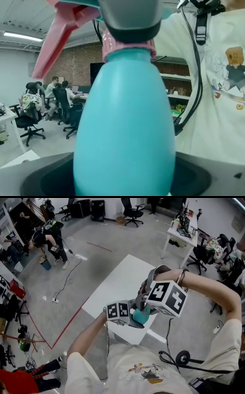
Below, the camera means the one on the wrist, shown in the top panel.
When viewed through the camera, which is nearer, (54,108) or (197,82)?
(197,82)

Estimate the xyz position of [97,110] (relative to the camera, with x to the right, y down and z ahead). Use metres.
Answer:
(-0.018, 0.009, 0.066)

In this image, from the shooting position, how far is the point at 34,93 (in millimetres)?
1591

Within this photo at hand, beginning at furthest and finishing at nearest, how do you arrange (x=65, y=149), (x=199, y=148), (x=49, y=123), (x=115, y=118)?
(x=49, y=123) → (x=65, y=149) → (x=199, y=148) → (x=115, y=118)

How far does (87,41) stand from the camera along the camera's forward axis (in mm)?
2947

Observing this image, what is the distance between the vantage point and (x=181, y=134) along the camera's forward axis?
0.24 m

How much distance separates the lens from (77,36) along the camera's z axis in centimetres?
295.2

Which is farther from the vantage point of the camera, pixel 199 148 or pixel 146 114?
pixel 199 148

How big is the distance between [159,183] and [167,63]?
2.81m

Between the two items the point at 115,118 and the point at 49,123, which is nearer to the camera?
the point at 115,118

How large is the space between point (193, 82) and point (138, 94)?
0.33 meters

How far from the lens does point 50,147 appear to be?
1.37 metres

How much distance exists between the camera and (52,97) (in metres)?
2.42

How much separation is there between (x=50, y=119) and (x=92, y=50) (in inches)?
103.68

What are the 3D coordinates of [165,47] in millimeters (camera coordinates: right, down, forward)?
(156, -189, 315)

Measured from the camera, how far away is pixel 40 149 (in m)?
1.27

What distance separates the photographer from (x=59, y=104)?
2192mm

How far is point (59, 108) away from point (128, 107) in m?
2.77

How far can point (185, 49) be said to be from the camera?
0.892ft

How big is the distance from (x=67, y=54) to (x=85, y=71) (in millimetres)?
1212

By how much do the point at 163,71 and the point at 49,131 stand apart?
10.822 feet

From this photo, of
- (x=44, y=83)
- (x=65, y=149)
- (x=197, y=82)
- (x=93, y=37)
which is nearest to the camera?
(x=197, y=82)

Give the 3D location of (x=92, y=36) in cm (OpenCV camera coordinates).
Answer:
(-100.1, -214.1, 287.0)
